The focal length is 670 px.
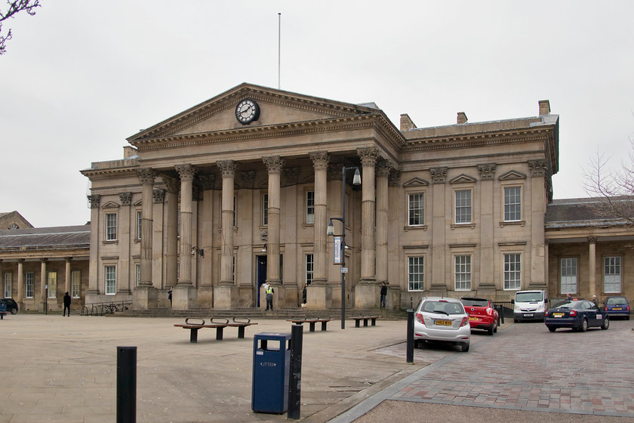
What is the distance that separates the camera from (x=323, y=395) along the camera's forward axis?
11602mm

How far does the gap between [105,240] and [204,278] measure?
1178 centimetres

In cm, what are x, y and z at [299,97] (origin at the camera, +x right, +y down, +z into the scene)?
(-101, -646, 3809)

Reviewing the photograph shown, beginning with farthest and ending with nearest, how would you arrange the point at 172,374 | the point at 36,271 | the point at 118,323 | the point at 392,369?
the point at 36,271 > the point at 118,323 > the point at 392,369 > the point at 172,374

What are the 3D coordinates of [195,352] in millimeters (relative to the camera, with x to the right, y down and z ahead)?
(-2923, 3376, 16062)

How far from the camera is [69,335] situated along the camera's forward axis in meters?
21.0

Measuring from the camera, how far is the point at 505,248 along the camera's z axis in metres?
39.2

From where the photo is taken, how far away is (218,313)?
37.3m

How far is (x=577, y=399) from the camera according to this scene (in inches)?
438

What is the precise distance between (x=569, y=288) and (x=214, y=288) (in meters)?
21.5

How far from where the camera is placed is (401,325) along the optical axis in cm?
3047

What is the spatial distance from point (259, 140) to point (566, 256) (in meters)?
20.0

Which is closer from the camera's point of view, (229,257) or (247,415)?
(247,415)

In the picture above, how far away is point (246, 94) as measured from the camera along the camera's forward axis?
131ft

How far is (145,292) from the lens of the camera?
41.8 metres

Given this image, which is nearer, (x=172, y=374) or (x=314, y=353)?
(x=172, y=374)

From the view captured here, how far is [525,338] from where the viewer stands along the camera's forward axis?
24266 millimetres

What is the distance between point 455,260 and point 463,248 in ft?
3.00

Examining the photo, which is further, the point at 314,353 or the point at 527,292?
the point at 527,292

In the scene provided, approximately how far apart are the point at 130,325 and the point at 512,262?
72.7ft

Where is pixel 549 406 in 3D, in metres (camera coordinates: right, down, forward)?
(3.63, 3.05, 10.48)

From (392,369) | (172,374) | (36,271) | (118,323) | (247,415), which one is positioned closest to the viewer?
(247,415)

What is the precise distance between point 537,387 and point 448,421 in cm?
363
